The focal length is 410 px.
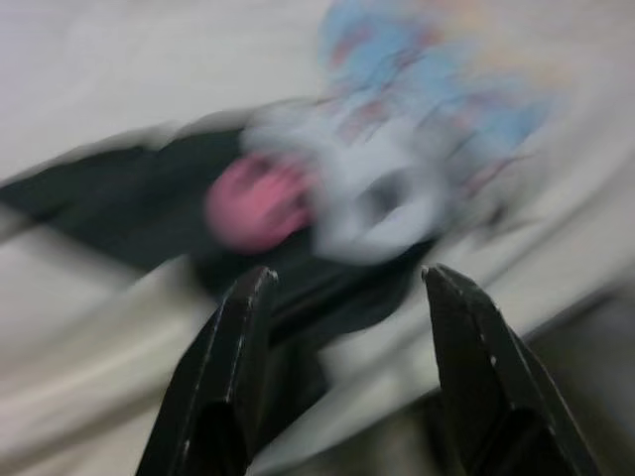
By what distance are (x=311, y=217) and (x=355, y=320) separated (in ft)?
0.19

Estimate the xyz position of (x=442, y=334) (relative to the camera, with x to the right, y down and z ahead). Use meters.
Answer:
(0.029, 0.023, 0.097)

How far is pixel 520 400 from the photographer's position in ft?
0.22

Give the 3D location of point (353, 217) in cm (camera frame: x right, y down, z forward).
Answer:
(1.8, -1.1, 21.6)

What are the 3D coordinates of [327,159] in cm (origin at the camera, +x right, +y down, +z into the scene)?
(0.4, -4.1, 21.1)

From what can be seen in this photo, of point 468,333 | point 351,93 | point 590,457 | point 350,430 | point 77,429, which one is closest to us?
point 590,457

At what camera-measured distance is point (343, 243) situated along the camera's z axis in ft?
0.69

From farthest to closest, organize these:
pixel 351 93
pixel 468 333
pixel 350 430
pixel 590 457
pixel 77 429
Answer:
pixel 351 93
pixel 350 430
pixel 77 429
pixel 468 333
pixel 590 457

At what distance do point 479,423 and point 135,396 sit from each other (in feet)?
0.42

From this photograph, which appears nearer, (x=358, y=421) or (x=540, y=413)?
(x=540, y=413)

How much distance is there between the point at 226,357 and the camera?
74 mm

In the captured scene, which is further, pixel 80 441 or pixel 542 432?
pixel 80 441

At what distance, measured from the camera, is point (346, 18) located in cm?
24.7

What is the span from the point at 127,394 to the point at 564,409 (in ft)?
0.47

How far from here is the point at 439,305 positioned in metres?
0.10

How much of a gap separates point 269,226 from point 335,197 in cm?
4.1

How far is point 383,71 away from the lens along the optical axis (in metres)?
0.24

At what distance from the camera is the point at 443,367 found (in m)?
0.09

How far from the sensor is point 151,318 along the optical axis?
16.1 centimetres

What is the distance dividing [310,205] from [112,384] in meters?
0.11

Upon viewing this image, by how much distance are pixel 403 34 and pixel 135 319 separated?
22.2 centimetres

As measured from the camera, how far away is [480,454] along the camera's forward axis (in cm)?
7.4

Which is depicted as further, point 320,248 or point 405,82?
point 405,82
